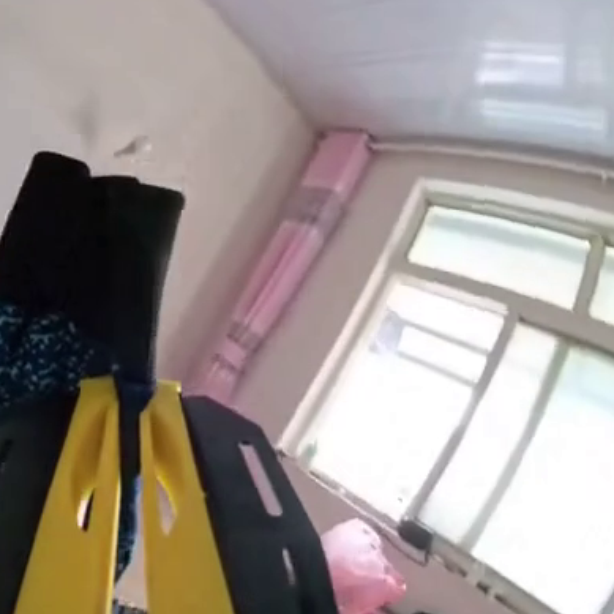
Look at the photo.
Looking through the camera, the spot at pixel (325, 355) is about 2947 millimetres away.
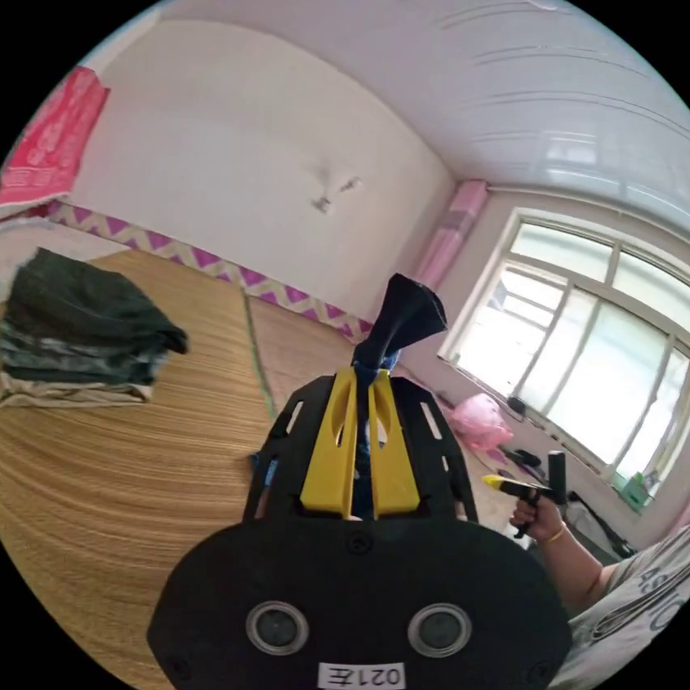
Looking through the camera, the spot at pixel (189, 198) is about 1705 millimetres away.
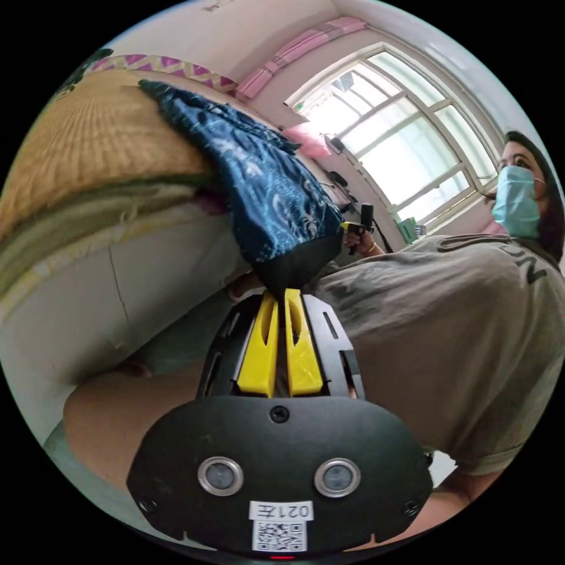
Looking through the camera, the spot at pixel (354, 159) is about 1576 millimetres away.
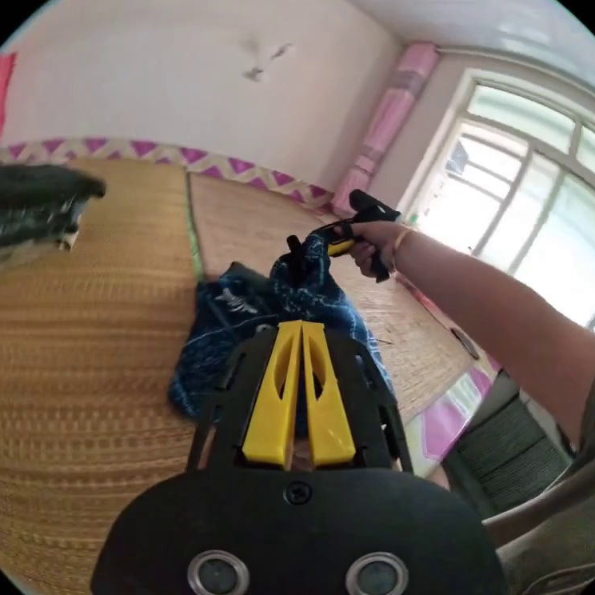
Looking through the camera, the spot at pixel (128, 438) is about 213 millimetres away.
